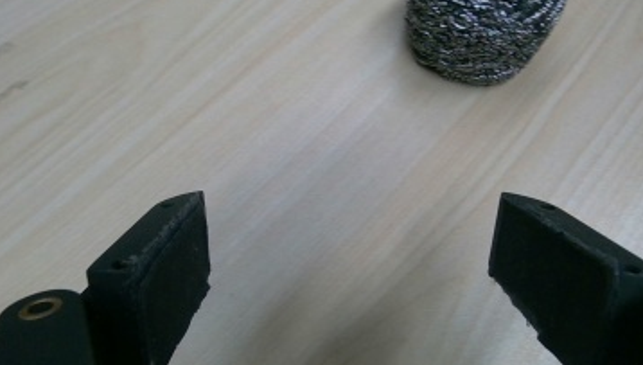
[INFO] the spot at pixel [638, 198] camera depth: 14.7 centimetres
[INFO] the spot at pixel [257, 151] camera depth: 15.9 centimetres
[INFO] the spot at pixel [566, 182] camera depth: 15.1 centimetres
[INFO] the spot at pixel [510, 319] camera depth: 13.1 centimetres
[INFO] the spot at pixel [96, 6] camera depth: 19.5 centimetres
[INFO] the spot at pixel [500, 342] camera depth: 12.8 centimetres
